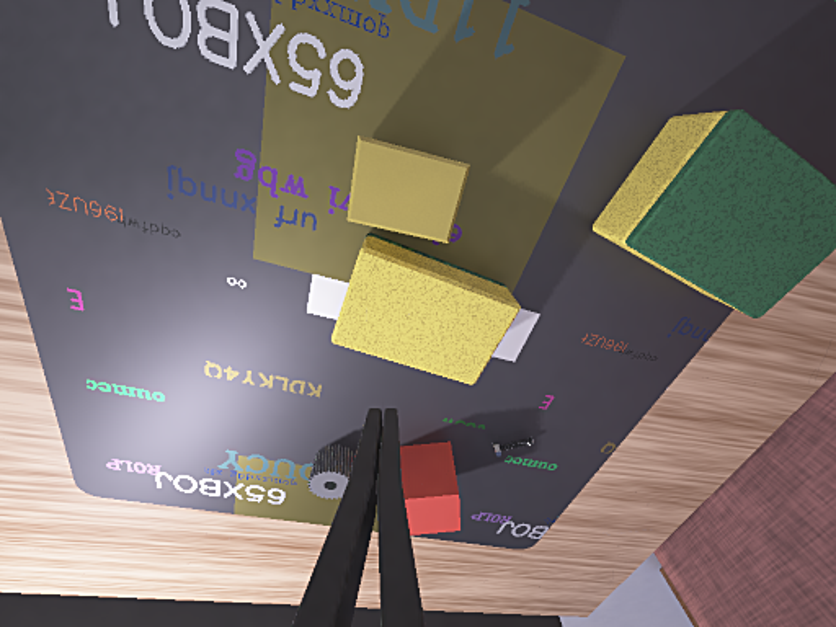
- lateral gap from the fingertips to the bolt: 0.089 m right
- lateral gap from the fingertips to the block @ (405, 190): 0.007 m right
- lateral gap from the fingertips to the block @ (430, 489): 0.021 m right
- lateral gap from the fingertips to the sponge @ (423, 311): 0.015 m right
- lateral gap from the fingertips to the gear: 0.053 m left
- lateral gap from the fingertips to pixel (649, 288): 0.160 m right
